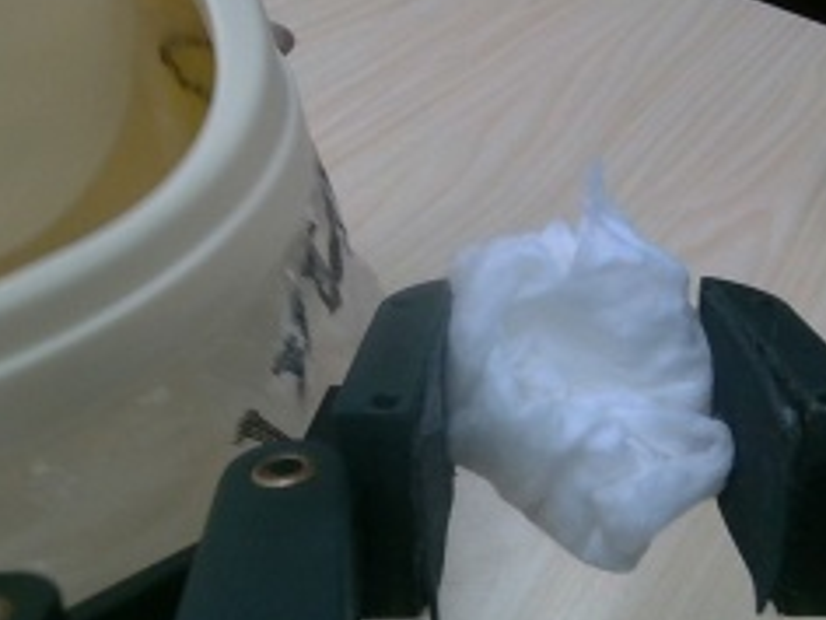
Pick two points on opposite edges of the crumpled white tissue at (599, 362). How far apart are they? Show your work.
Actual size ≈ 3.8 cm
Edges: (485, 477), (688, 274)
Size in the image = sqrt((688 - 485)^2 + (477 - 274)^2) = 287 px
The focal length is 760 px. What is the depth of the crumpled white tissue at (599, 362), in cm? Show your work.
Distance from the camera = focal length * actual size / size in the image = 760 * 3.8 / 287 = 10.1 cm
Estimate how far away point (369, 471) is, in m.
0.073
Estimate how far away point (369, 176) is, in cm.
33.9
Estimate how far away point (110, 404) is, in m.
0.112
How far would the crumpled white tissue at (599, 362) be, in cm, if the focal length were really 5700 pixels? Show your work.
Distance from the camera = focal length * actual size / size in the image = 5700 * 3.8 / 287 = 75.5 cm
